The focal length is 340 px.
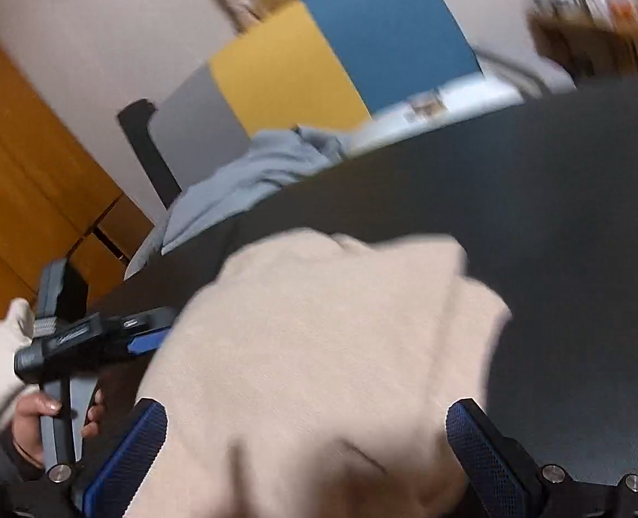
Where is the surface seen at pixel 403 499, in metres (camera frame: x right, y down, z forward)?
(0.045, 0.120, 0.136)

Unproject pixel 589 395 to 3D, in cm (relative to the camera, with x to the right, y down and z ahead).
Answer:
(14.9, 6.7, 12.7)

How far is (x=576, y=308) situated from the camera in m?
0.167

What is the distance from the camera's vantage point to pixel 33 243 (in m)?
1.022

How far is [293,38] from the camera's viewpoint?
86.8cm

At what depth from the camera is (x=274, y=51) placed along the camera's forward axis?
901 millimetres

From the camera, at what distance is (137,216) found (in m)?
1.612

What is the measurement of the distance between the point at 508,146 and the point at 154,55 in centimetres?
140.9

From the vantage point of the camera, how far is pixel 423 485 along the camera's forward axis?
13.8cm

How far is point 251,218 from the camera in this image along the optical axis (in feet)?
1.880

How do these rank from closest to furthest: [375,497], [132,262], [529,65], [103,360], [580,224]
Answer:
[375,497], [580,224], [103,360], [529,65], [132,262]

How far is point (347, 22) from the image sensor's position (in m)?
0.809

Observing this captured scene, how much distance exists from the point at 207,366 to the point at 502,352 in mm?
201

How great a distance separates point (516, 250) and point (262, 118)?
96.4 cm

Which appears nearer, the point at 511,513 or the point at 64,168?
the point at 511,513

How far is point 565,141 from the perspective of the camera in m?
0.282

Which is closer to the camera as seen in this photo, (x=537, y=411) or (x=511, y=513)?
(x=511, y=513)

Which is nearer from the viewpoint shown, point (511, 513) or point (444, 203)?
point (511, 513)

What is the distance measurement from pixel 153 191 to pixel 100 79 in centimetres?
67.1

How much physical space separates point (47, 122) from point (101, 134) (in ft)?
1.098

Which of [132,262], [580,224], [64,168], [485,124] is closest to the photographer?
[580,224]

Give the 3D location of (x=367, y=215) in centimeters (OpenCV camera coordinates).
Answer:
(5.4, -5.0, 37.9)

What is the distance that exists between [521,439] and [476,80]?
83.5cm
